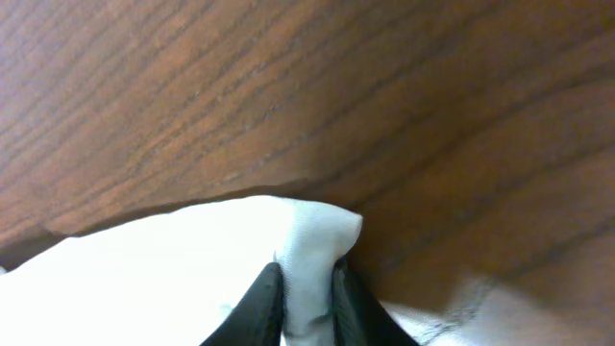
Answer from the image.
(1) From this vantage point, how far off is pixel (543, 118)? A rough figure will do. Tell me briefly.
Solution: It's roughly 74 millimetres from the lens.
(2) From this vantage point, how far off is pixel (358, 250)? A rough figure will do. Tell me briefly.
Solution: It's roughly 95 millimetres from the lens.
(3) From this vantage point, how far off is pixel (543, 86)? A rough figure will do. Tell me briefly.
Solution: It's roughly 73 millimetres from the lens.
